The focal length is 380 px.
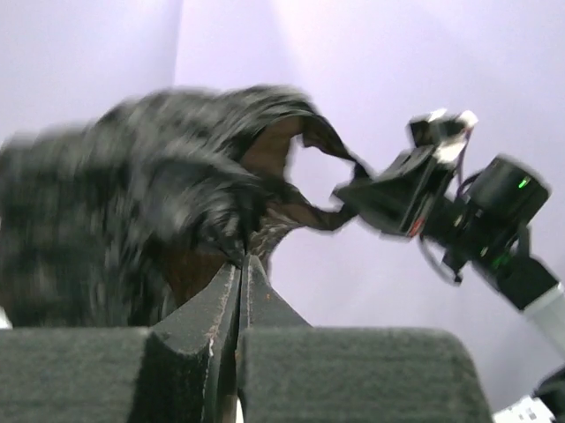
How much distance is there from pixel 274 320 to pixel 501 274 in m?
0.443

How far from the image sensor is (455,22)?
0.692m

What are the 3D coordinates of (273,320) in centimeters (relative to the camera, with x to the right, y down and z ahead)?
(-0.2, 2.4, 8.3)

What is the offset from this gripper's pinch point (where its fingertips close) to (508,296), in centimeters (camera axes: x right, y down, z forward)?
(27.7, 7.8, 30.3)

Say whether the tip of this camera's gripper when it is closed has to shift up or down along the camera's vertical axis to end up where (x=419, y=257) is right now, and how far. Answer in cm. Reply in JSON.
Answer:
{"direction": "down", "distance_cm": 7.9}

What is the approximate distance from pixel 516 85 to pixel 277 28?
18.69 inches

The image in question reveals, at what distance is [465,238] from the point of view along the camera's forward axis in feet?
1.451

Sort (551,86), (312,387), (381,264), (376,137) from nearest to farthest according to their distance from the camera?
(312,387) < (551,86) < (376,137) < (381,264)

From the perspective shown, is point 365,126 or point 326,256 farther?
point 326,256

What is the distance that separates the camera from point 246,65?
2.875ft

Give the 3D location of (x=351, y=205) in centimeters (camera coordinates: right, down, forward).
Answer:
(7.1, -0.6, 40.1)

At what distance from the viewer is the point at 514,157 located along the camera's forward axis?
68.8 cm

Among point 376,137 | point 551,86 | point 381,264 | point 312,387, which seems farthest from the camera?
point 381,264

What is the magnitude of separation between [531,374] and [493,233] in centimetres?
52.9

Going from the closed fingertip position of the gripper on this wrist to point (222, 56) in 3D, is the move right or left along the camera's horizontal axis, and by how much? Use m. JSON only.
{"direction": "left", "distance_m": 0.127}

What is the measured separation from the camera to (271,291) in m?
0.103

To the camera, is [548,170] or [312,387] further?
[548,170]

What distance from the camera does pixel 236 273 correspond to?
11.9cm

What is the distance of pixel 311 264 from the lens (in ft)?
3.101

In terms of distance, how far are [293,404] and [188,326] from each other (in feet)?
0.172

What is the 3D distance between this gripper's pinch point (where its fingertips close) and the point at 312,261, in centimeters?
80.5

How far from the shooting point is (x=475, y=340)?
32.02 inches

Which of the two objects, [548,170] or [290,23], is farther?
[290,23]

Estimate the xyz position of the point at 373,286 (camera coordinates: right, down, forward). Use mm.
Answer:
(209, 174, 888)

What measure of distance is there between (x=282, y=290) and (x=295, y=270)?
0.225 feet

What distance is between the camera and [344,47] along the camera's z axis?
30.60 inches

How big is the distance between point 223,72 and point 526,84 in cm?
61.4
